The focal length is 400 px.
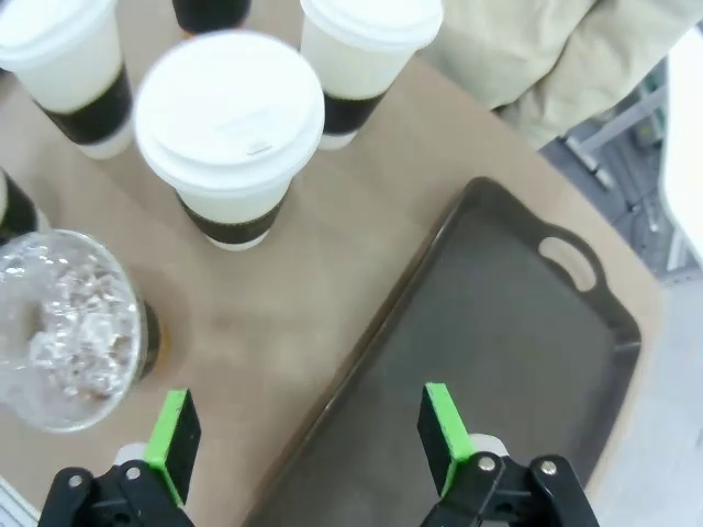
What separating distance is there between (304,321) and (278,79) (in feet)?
0.646

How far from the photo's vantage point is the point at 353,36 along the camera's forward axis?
0.194m

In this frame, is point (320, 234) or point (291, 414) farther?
point (320, 234)

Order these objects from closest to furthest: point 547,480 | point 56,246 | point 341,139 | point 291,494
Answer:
point 547,480 < point 56,246 < point 291,494 < point 341,139

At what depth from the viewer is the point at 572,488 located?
78 millimetres

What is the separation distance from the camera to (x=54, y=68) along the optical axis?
161 mm

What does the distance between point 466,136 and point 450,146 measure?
1.01 inches

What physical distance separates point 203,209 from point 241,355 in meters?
0.136

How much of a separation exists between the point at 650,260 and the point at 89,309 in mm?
2451

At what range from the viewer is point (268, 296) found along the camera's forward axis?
310 mm

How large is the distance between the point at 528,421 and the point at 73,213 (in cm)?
46.0

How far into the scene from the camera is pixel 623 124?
1.625m

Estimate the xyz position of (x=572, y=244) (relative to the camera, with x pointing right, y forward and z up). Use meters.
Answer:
(0.224, 0.363, 0.030)

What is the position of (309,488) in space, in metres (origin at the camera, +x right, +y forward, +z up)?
(-0.035, 0.287, -0.171)

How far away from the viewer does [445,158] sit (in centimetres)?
37.6

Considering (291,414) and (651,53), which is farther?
(651,53)

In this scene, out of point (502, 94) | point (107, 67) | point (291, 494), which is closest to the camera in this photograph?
point (107, 67)

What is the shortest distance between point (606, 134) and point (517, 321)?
6.471ft

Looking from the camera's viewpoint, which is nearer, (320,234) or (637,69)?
(320,234)

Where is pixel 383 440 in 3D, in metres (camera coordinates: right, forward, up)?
(0.026, 0.308, -0.137)

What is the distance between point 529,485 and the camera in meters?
0.085

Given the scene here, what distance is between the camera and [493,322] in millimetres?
353

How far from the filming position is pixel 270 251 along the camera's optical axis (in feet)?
1.042
